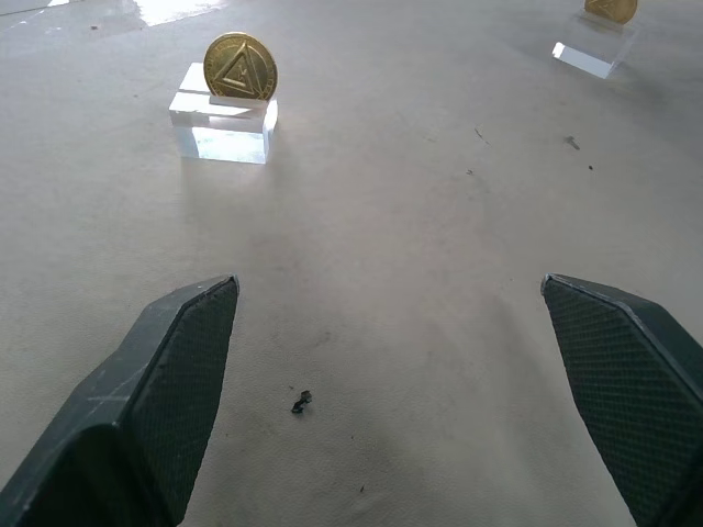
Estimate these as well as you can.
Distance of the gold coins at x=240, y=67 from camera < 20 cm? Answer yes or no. Yes
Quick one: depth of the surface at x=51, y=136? It's about 15.4 cm away.
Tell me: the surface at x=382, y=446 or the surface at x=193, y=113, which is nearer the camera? That's the surface at x=382, y=446.
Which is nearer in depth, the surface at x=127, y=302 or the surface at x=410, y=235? The surface at x=127, y=302 sits closer.
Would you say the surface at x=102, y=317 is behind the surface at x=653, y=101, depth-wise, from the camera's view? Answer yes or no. No
